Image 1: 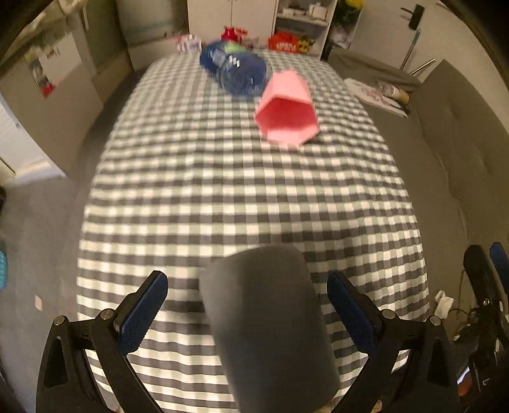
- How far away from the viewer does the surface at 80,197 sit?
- About 71.0 centimeters
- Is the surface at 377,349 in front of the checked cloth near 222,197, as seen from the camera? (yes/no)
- Yes
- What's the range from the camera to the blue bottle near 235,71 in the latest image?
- About 19.7 centimeters
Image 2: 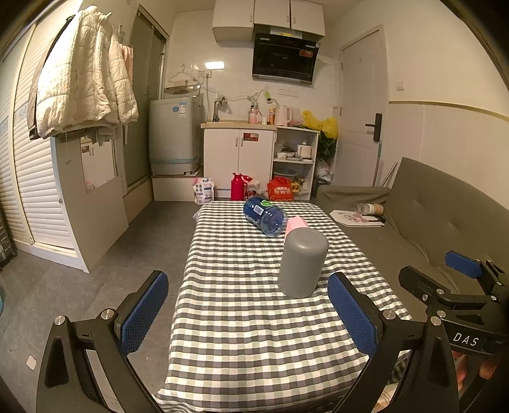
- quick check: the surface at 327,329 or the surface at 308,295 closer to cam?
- The surface at 327,329
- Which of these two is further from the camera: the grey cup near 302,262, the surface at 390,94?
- The surface at 390,94
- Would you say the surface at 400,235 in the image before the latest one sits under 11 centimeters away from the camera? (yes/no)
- No
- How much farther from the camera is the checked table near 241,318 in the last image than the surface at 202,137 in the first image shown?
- 5.6 centimeters
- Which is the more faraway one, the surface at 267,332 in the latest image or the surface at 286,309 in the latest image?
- The surface at 286,309 in the latest image
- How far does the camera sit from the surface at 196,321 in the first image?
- About 13.7 centimeters
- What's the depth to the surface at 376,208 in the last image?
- About 110.0 centimeters
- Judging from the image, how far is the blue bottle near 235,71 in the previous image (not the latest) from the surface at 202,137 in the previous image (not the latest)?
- About 10.1 centimeters
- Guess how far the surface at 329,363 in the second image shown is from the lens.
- About 18.5 centimeters
